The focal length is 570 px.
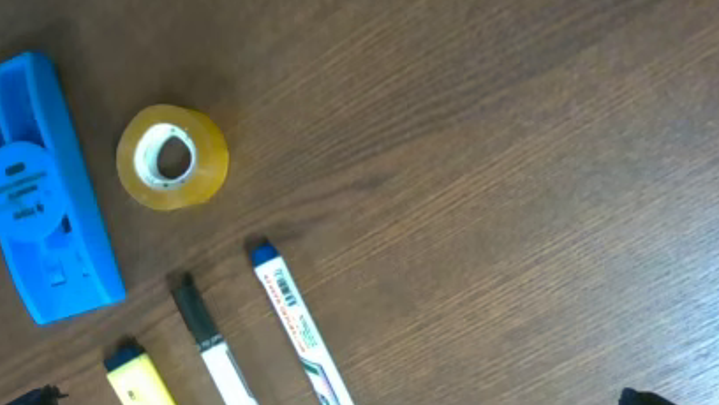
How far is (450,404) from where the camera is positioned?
296 mm

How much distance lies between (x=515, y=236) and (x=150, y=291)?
0.203 metres

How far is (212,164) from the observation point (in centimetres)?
29.5

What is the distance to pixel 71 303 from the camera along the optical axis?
0.322 m

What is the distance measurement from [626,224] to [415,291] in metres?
0.107

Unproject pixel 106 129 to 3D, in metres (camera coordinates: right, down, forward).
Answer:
(-0.144, -0.042, 0.321)

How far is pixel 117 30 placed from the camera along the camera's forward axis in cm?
31.7

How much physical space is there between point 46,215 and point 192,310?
0.093 m

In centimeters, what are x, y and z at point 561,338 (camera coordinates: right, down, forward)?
(10.0, 6.8, 28.5)

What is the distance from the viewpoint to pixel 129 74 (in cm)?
31.7

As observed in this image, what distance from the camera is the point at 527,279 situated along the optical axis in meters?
0.286

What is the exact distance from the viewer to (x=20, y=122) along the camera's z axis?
0.996ft

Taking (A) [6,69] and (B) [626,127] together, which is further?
(A) [6,69]

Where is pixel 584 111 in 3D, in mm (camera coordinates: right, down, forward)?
(108, -43, 276)

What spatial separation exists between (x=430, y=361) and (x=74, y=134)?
0.775 feet

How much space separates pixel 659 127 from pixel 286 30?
19.0 centimetres

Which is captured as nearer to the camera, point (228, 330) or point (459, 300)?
point (459, 300)

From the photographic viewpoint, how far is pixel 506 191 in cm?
28.5

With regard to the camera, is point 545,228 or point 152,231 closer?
point 545,228

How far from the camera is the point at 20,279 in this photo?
1.028ft

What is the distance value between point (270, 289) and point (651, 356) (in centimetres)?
19.0
